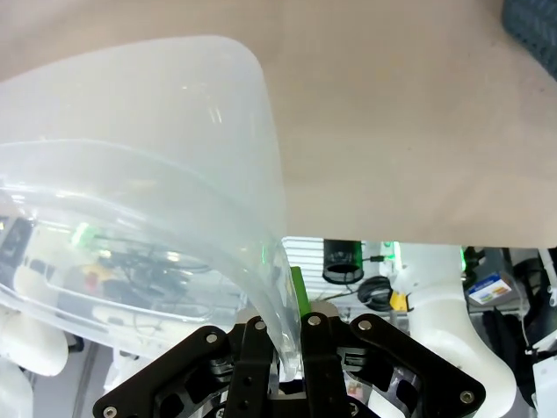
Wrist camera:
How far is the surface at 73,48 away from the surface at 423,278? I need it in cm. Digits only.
60.0

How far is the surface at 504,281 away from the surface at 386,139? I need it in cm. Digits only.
149.9

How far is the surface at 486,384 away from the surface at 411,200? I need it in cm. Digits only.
32.3

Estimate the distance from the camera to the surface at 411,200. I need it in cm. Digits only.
35.8

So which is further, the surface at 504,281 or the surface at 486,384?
surface at 504,281

